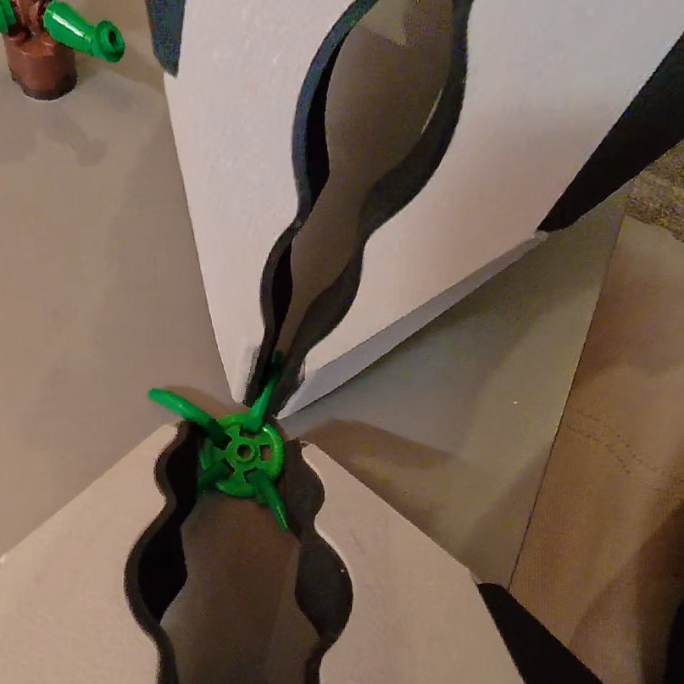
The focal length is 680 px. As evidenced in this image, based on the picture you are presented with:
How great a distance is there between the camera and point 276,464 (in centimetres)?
14.8

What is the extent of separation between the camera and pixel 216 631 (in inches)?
5.19

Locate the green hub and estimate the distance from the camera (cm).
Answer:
(240,454), 14.9 cm

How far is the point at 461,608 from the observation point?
87mm

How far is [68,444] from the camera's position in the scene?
0.141 m

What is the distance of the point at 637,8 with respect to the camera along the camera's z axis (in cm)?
9.8

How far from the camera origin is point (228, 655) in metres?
0.130
